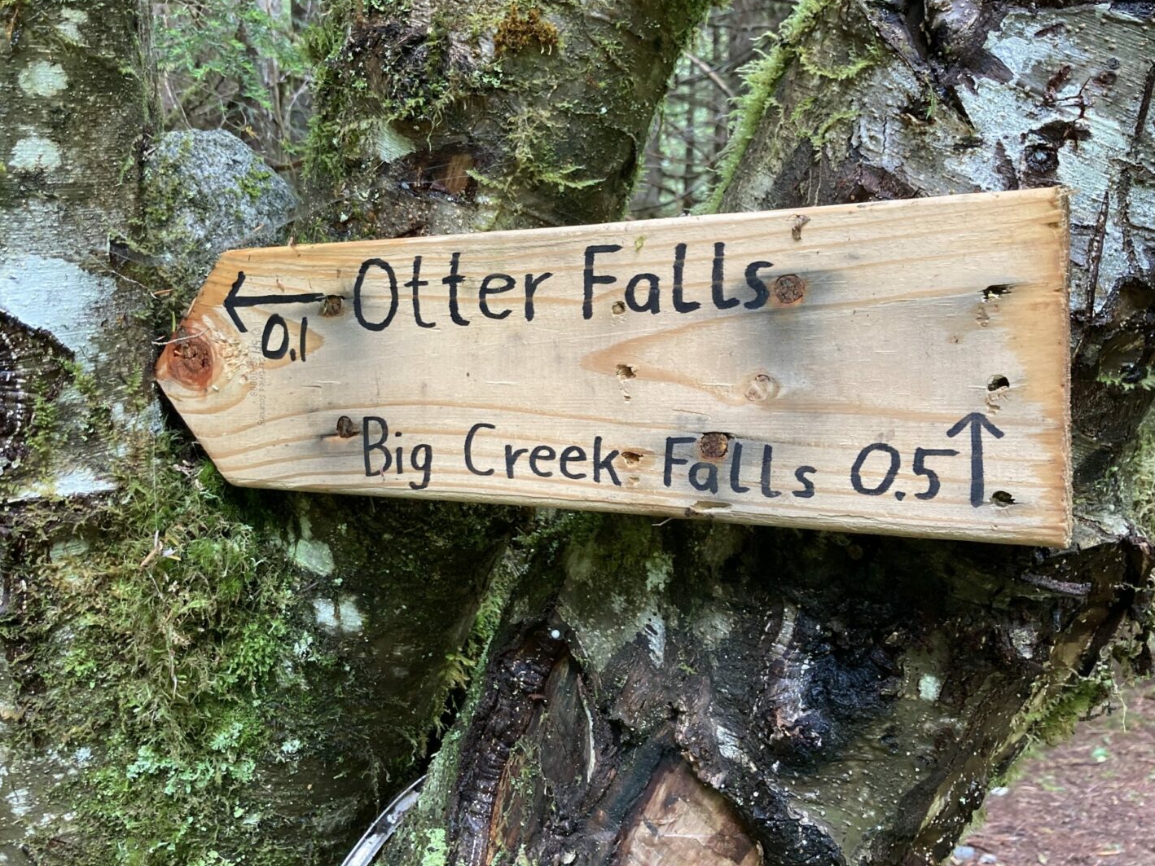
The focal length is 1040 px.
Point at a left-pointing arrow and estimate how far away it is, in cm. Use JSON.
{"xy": [259, 301], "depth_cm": 52.4}
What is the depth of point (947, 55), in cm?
43.2
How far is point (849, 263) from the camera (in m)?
0.403
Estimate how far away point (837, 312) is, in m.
0.406
